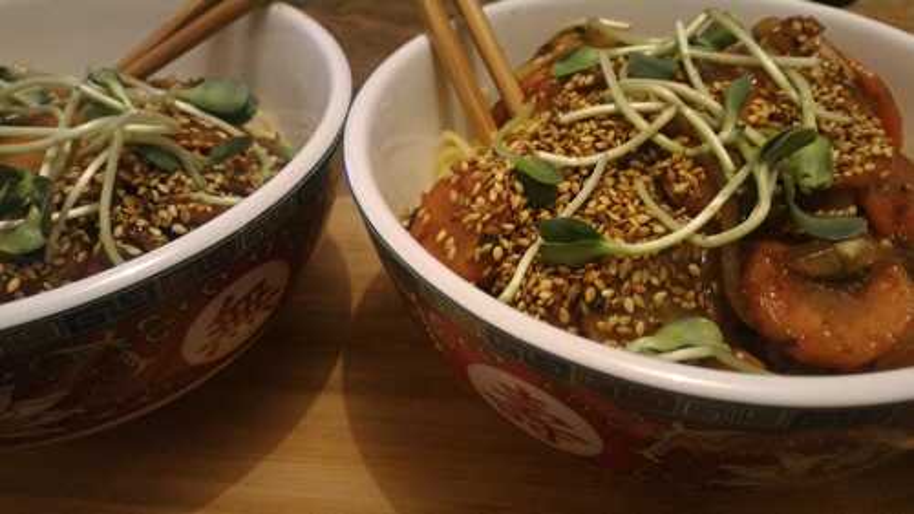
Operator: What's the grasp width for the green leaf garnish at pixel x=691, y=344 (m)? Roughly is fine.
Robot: 0.01
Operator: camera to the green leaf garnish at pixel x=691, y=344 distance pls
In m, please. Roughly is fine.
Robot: 0.34
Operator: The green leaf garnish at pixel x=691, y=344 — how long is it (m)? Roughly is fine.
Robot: 0.04
